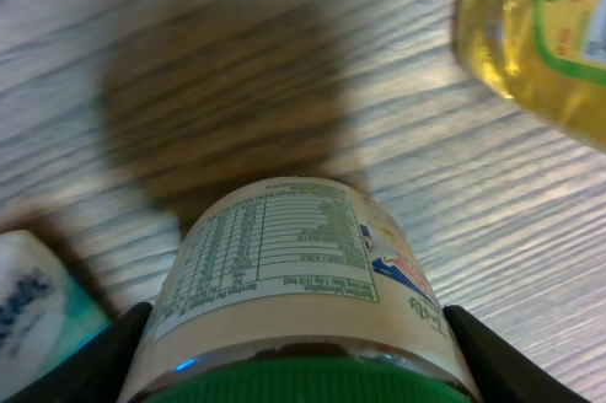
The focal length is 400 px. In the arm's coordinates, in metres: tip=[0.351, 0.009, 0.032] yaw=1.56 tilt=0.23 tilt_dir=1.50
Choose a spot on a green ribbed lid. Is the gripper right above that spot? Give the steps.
Green ribbed lid: at (310, 379)
Where the gripper would land: (284, 239)
Gap right in the picture ≈ -0.007 m (measured parallel to the ground, though from here the point appears right of the landing spot)
Gap up in the picture ≈ 0.023 m (measured parallel to the ground, though from here the point appears below the landing spot)
Picture right, in the arm's axes = (cos(yaw), sin(yaw)) = (cos(1.56), sin(1.56)) = (0.011, 1.000)
Picture up, in the arm's axes = (-sin(yaw), cos(yaw)) = (-1.000, 0.011)
Move = gap right × picture right + gap up × picture up = -0.007 × (0.011, 1.000) + 0.023 × (-1.000, 0.011) = (-0.023, -0.007) m
Target = tip + move = (0.351, 0.009) + (-0.023, -0.007) = (0.328, 0.002) m
Distance to move = √((-0.023)² + (-0.007)²) = 0.024 m
Lined up (within 0.02 m)? 0.024 ≥ 0.02, so no
